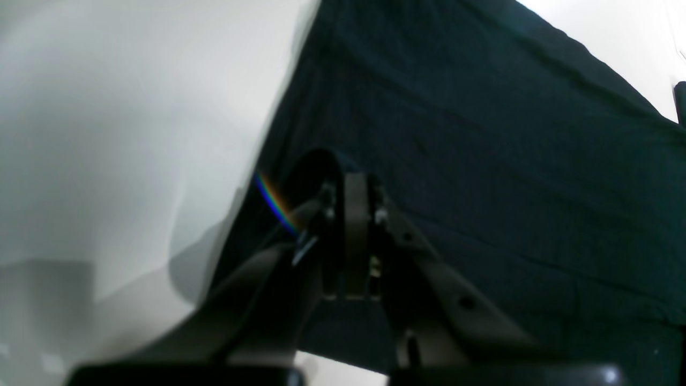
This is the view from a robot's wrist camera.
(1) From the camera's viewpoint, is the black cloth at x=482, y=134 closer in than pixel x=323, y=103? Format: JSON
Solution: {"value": false}
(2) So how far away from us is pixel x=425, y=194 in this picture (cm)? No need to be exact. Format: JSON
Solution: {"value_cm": 21}
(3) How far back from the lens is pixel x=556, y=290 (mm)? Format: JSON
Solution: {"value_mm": 229}
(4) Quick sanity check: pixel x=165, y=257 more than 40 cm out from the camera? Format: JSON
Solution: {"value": false}
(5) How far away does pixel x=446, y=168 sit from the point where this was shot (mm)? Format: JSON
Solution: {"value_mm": 220}
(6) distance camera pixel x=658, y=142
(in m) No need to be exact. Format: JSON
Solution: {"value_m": 0.31}
